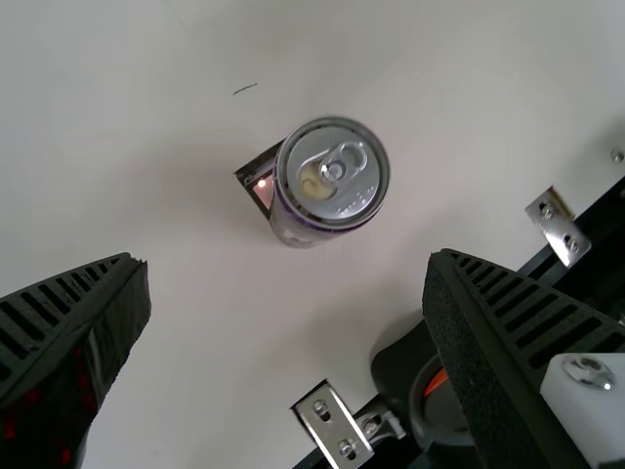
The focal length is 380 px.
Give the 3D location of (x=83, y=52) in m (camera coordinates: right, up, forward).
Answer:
(-0.191, 0.147, 0.315)

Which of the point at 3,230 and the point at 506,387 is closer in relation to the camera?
the point at 506,387

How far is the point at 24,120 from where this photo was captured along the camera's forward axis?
0.303 m

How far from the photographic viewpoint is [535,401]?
2.55 inches

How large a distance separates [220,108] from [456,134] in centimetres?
21.5

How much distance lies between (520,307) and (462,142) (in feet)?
0.983

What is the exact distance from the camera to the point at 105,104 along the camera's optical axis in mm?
313

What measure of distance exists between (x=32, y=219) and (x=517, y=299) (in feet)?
1.120

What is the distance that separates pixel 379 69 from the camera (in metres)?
0.348

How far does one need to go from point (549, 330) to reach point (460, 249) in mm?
279

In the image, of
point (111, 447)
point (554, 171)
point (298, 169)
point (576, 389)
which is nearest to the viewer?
point (576, 389)

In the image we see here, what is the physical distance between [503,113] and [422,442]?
295mm

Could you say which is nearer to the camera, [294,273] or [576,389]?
[576,389]

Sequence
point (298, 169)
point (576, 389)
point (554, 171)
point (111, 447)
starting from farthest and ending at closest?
point (554, 171), point (111, 447), point (298, 169), point (576, 389)

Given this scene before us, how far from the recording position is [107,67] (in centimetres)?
31.6

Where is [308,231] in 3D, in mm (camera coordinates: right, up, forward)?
(-2, -1, 197)

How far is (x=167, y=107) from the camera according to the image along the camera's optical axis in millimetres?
320

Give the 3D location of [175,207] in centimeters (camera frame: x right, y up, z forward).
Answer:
(-11.3, 1.7, 31.3)

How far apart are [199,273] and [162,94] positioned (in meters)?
0.154

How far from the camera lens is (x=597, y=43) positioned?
0.382 m

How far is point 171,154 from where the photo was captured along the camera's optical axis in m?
0.317

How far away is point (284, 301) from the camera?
1.044ft

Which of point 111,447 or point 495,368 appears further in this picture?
point 111,447
